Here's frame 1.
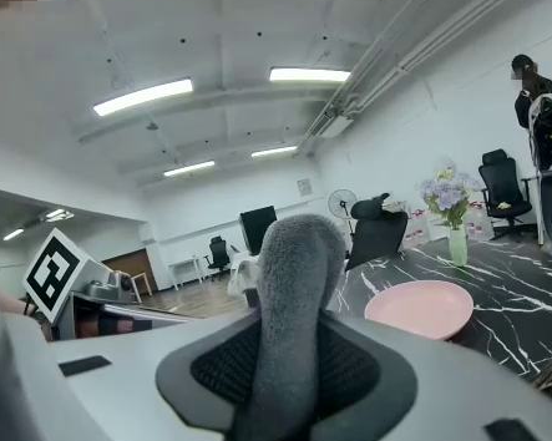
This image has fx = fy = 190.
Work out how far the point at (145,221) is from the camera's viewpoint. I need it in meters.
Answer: 4.98
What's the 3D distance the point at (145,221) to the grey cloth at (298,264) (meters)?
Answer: 6.21
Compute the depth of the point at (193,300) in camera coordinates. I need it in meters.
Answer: 3.67
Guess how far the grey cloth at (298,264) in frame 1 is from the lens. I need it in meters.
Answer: 0.09
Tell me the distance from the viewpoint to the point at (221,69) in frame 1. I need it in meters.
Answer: 2.49
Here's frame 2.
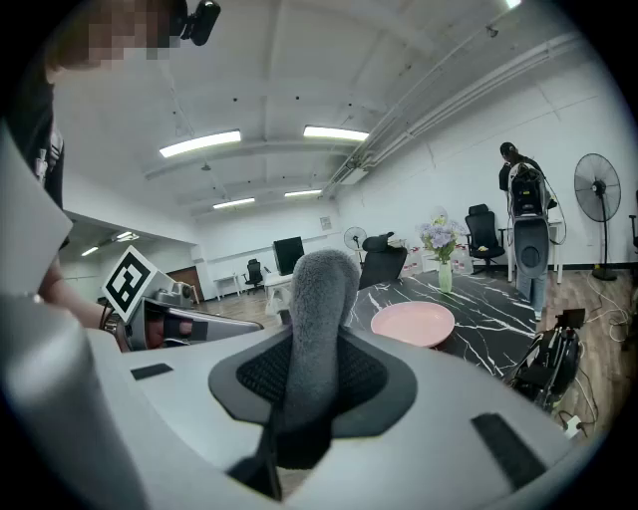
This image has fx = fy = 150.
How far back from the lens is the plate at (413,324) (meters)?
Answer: 0.41
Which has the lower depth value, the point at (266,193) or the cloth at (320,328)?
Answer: cloth at (320,328)
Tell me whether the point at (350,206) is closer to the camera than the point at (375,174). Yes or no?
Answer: No
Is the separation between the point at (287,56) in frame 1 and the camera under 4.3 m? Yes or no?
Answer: Yes
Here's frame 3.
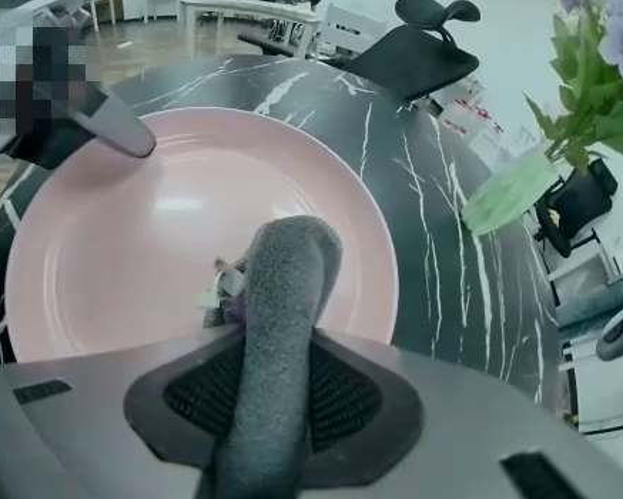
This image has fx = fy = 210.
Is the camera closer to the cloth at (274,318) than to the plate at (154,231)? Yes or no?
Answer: Yes
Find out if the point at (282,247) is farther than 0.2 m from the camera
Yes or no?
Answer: No
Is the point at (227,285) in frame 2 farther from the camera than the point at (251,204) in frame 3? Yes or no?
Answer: Yes
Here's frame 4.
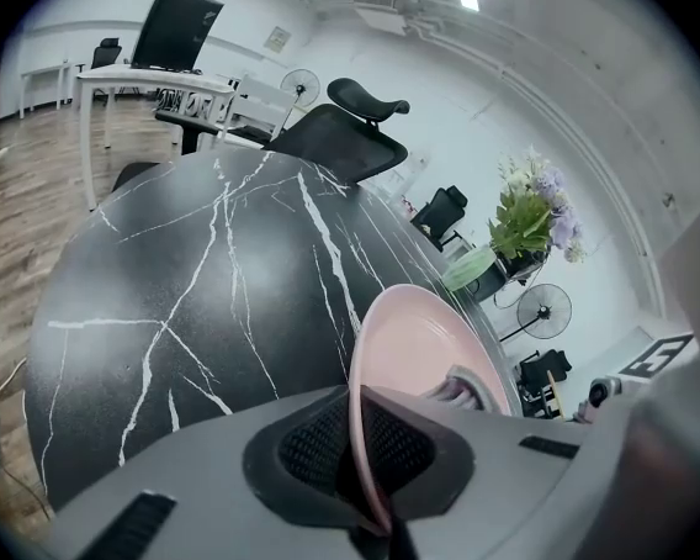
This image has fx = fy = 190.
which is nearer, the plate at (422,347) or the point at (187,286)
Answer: point at (187,286)
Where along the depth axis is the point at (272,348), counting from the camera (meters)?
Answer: 0.10
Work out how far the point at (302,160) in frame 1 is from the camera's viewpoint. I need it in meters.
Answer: 6.10
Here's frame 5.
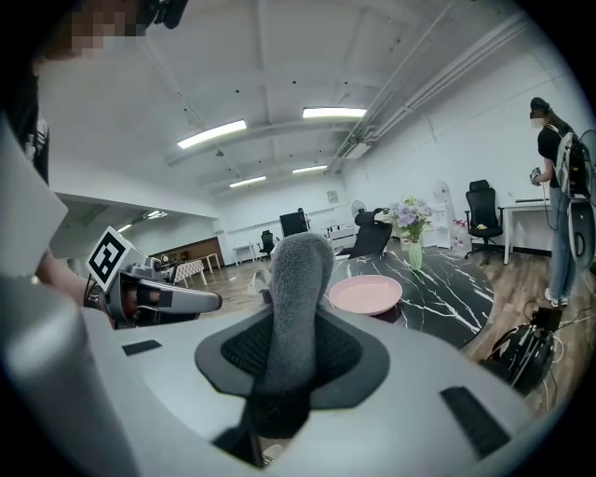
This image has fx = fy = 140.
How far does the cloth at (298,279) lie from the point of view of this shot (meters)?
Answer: 0.09
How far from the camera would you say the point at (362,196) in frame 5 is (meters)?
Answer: 4.93
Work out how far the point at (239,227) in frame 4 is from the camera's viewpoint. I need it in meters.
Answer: 0.15
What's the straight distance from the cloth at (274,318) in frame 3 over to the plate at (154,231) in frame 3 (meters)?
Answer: 0.11
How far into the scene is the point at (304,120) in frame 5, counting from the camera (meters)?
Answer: 2.84
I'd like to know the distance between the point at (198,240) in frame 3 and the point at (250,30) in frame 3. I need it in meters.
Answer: 4.79
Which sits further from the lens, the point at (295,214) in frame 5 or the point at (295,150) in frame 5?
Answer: point at (295,150) in frame 5
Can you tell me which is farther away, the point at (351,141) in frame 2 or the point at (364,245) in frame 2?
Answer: point at (351,141) in frame 2
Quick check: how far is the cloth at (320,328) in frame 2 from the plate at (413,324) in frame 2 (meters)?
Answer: 0.48
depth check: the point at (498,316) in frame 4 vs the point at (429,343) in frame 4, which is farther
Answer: point at (498,316) in frame 4
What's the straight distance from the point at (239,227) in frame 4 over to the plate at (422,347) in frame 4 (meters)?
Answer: 0.21
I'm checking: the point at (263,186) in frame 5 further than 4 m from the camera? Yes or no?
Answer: Yes
